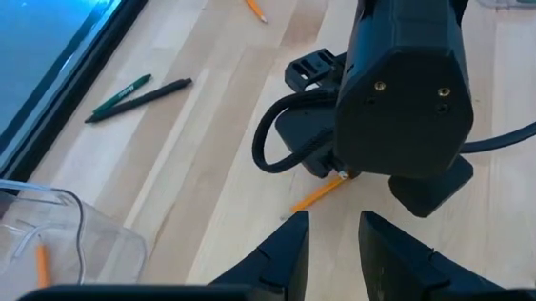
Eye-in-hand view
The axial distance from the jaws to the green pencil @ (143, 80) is 0.34 meters.
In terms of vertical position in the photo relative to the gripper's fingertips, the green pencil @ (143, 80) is further up.
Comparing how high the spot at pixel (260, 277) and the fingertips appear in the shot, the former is lower.
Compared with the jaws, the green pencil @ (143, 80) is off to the left.
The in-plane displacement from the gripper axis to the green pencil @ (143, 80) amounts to 0.24 meters left and 0.03 meters up.
